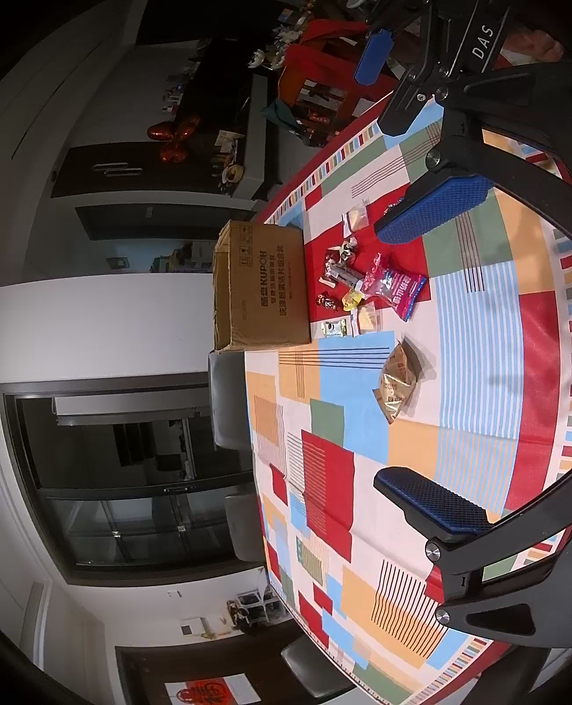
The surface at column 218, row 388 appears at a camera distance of 0.926 m.
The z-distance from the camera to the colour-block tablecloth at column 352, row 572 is 0.408 m.
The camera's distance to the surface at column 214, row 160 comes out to 2.166 m.
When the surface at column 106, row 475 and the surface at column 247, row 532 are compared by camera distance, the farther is the surface at column 106, row 475.
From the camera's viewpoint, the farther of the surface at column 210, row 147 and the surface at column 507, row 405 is the surface at column 210, row 147.
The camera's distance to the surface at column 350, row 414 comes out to 0.418 m.
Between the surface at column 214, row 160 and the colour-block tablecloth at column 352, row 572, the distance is 3.169 m.
